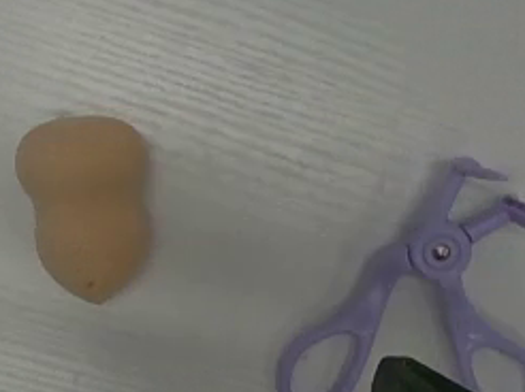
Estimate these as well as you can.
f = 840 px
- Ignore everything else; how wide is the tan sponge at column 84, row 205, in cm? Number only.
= 3.4
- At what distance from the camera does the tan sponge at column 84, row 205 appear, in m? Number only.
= 0.239
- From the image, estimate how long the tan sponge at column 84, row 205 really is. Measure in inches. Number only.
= 2.1
